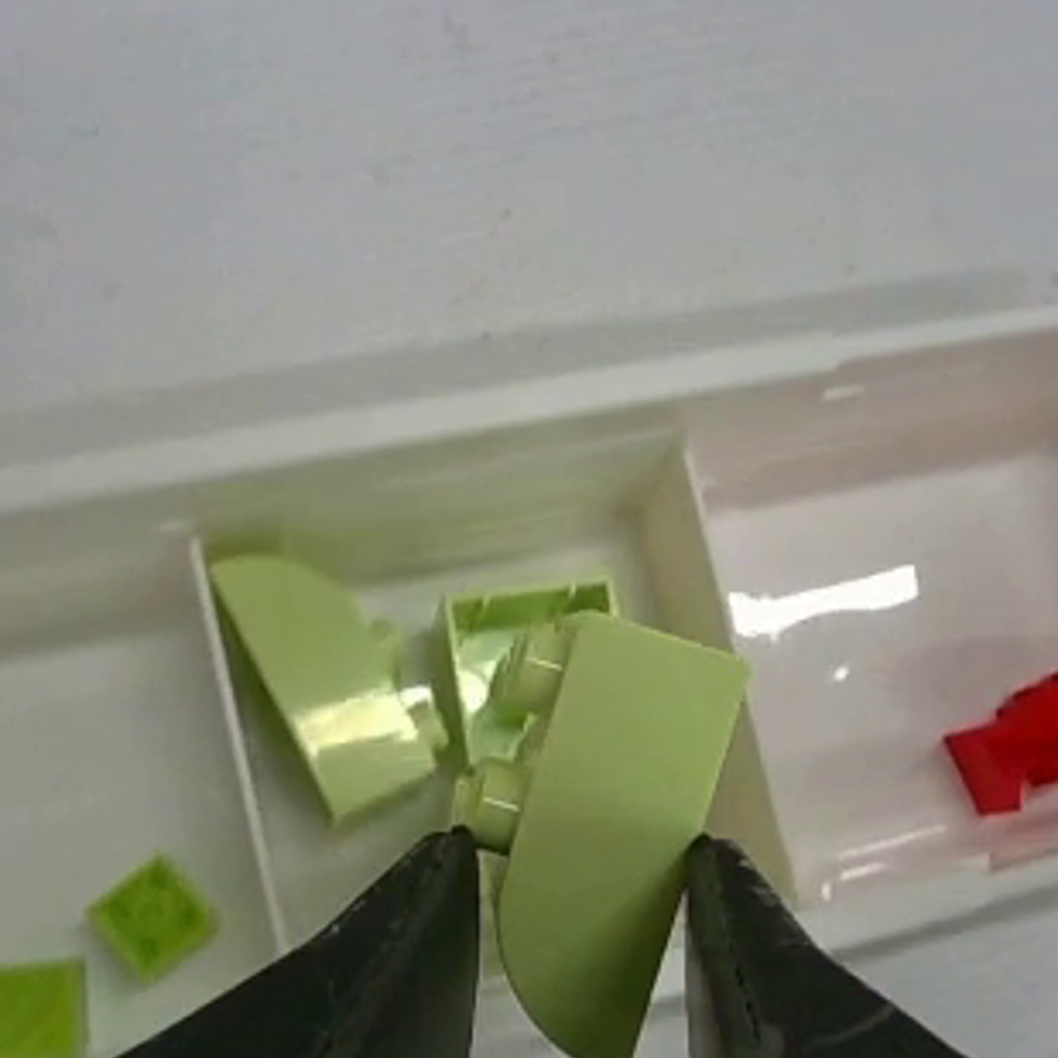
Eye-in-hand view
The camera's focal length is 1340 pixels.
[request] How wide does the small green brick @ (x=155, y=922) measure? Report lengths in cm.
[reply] Best guess: 1.7 cm.
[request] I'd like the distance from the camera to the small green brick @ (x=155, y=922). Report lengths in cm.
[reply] It's roughly 23.2 cm from the lens.
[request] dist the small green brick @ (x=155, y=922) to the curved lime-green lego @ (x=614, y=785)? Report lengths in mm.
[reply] Looks like 127 mm.
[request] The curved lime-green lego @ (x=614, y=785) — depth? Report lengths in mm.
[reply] That's 140 mm.
